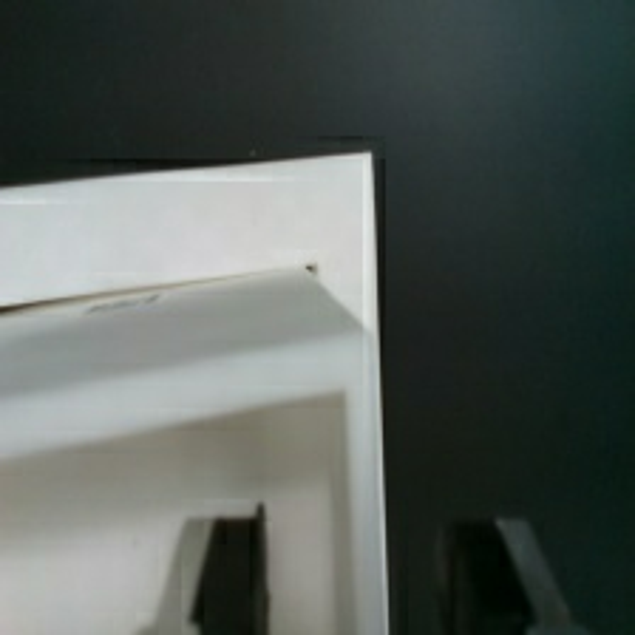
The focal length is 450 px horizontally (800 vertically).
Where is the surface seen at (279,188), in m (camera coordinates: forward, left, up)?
(0.148, 0.014, 0.023)

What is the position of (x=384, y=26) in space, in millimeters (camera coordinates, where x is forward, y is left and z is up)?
(179, -25, 64)

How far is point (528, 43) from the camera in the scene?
7.37 inches

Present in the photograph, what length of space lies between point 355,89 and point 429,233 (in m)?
0.045

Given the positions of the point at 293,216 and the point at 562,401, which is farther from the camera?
the point at 562,401

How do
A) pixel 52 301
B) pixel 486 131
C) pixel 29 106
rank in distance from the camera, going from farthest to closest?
pixel 486 131, pixel 29 106, pixel 52 301

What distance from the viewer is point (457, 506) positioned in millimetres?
195

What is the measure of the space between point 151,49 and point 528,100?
0.152m

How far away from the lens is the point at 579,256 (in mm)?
196

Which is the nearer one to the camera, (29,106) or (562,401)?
(29,106)

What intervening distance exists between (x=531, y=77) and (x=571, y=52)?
0.019m

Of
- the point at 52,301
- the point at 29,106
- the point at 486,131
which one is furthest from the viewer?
the point at 486,131

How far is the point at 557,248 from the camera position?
0.194 m

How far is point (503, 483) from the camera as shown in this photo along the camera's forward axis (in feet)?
0.646

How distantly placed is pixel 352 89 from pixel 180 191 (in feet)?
0.241

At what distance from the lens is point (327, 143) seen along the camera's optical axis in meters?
0.179

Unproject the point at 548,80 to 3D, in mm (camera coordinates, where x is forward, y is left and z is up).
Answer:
(189, -95, 55)

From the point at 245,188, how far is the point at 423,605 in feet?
0.416

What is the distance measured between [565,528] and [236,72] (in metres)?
0.180

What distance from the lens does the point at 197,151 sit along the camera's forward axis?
0.565 ft

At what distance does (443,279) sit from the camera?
18.8 cm

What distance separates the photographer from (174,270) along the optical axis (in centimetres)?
14.5
